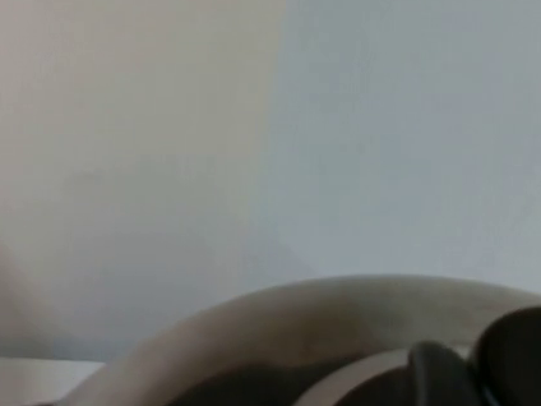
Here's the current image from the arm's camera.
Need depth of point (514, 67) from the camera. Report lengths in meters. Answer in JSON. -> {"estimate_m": 0.672}
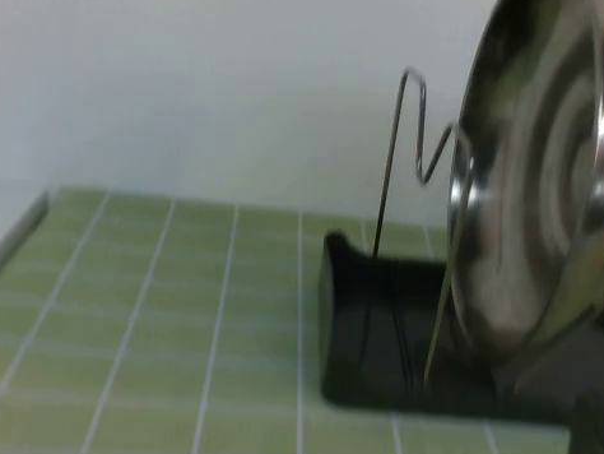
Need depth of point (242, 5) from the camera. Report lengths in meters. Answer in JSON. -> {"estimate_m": 0.555}
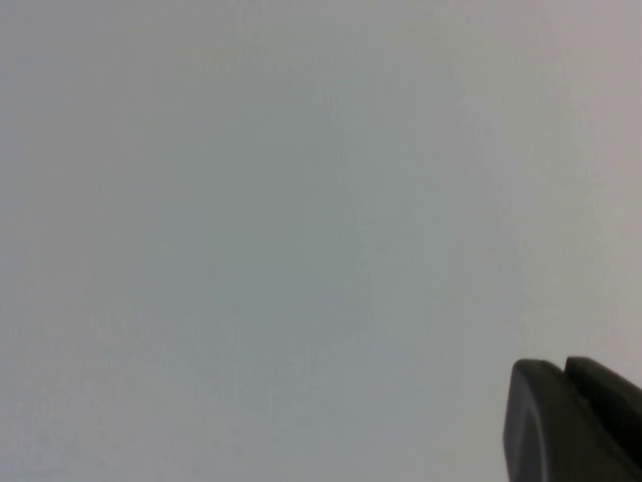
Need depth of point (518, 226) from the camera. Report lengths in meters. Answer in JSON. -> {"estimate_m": 0.502}
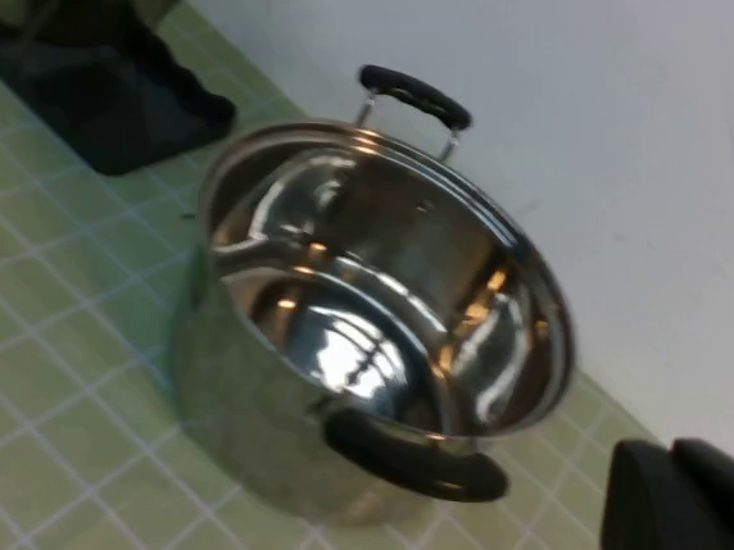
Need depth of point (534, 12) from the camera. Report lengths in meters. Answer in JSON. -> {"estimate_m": 0.555}
